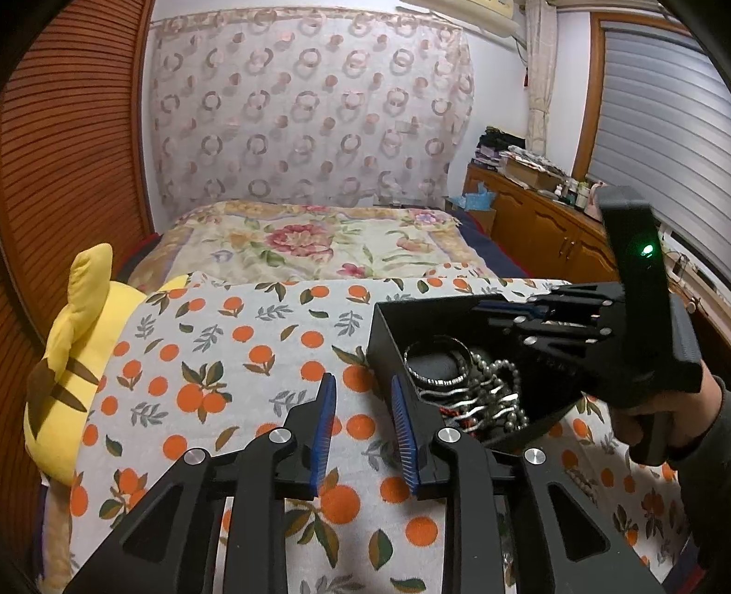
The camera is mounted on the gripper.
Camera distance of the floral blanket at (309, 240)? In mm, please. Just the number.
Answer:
1045
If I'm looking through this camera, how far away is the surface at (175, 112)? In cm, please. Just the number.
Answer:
129
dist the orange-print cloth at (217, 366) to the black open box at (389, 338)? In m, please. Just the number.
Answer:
0.15
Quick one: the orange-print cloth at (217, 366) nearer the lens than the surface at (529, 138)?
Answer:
Yes
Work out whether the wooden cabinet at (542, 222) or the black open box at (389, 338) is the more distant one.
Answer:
wooden cabinet
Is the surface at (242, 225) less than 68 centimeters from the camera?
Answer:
No
